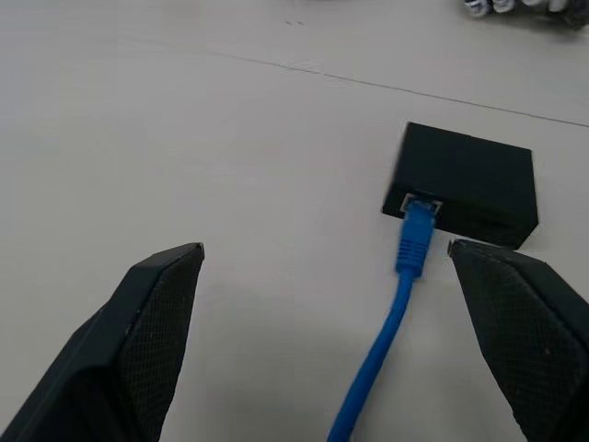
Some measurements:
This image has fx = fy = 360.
[request] Guess how far the small black box at (467, 184) is from the lens. Answer in m. Round it.
[reply] Close to 0.15m.
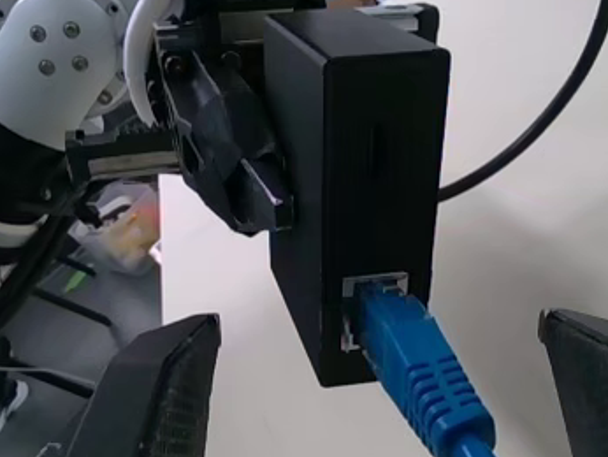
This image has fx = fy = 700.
[request] Guess how far the small black box at (355, 185) is from the lens. Answer in m. Round it.
[reply] Close to 0.11m.
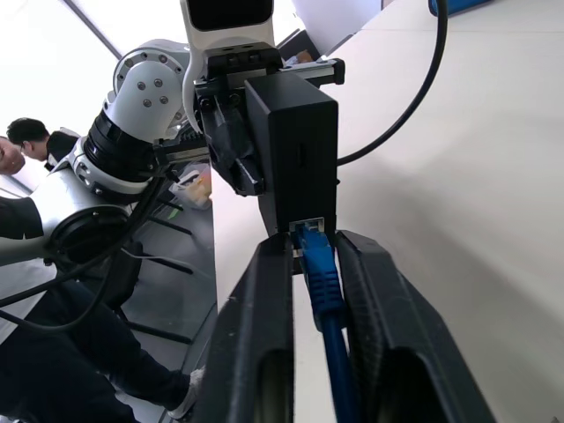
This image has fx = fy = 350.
[request] Guess how far the small black box at (295, 149) is from the lens. Answer in m. Round it.
[reply] Close to 0.10m.
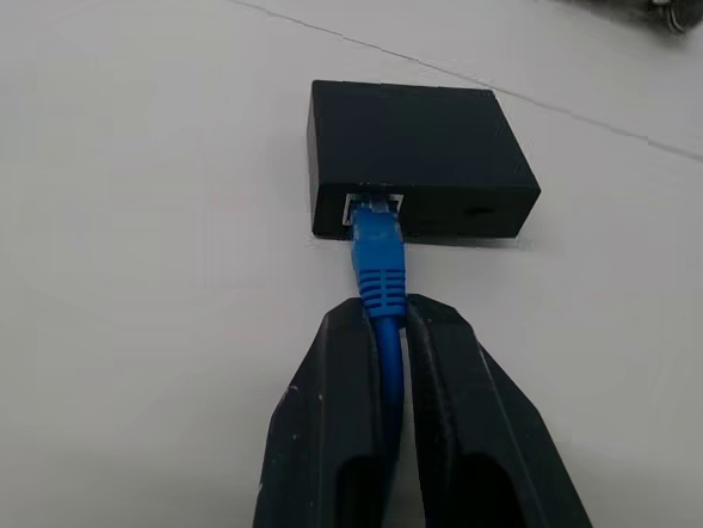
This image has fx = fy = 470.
[request] Guess how far the small black box at (419, 157) is from the lens. Answer in m. Round it.
[reply] Close to 0.12m.
